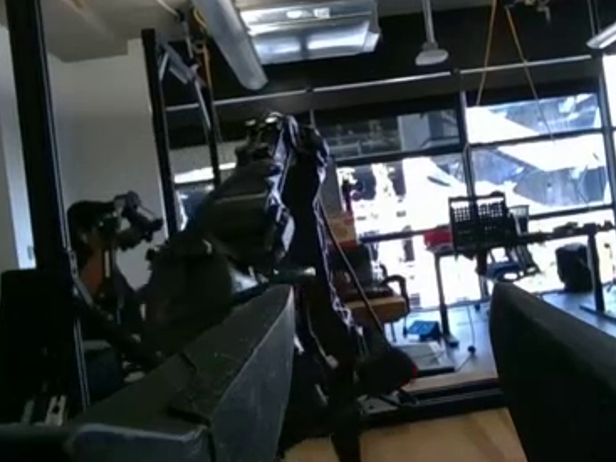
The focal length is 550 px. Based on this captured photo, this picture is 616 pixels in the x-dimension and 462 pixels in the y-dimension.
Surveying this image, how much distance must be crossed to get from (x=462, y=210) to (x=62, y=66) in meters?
3.233

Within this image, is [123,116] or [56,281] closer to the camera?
[56,281]

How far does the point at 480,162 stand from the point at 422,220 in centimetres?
70.8

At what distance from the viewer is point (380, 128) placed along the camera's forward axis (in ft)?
14.864

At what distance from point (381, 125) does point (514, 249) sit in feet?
4.903

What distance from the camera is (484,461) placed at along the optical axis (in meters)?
0.605

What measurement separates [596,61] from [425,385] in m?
4.570

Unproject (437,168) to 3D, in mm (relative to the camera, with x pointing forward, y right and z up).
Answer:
(4498, 1091, 521)

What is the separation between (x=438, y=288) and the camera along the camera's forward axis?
4369mm

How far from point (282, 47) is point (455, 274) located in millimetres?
2267

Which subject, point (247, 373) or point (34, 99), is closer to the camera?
point (247, 373)

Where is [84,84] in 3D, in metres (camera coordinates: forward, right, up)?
(4.133, -1.634, 1.078)

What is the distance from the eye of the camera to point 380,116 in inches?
178.55

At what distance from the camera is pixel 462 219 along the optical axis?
4316 mm

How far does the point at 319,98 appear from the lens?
4.552 metres

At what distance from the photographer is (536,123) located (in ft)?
14.672

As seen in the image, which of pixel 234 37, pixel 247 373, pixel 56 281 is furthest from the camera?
pixel 234 37

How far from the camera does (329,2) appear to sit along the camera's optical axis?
389.3 centimetres

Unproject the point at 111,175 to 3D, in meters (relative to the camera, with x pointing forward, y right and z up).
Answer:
(4.095, -1.423, 0.406)

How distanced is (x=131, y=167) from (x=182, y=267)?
396.7 cm

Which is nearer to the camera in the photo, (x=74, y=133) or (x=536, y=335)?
(x=536, y=335)

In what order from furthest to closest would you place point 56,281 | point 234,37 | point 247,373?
1. point 234,37
2. point 56,281
3. point 247,373

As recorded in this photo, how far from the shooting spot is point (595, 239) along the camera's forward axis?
14.345 feet
